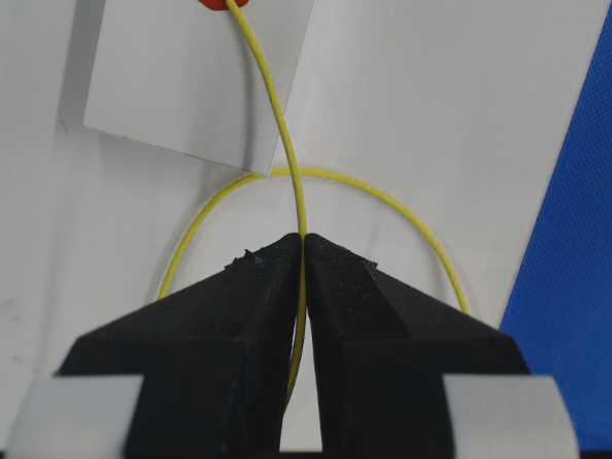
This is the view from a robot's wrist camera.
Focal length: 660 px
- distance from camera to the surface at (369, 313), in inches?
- Approximately 3.7 in
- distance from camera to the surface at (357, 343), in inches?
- Approximately 3.0 in
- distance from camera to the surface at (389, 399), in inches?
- Approximately 2.7 in
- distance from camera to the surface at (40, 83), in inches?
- Approximately 7.7 in
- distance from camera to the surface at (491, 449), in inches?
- Approximately 2.5 in
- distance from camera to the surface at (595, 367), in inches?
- Approximately 9.5 in
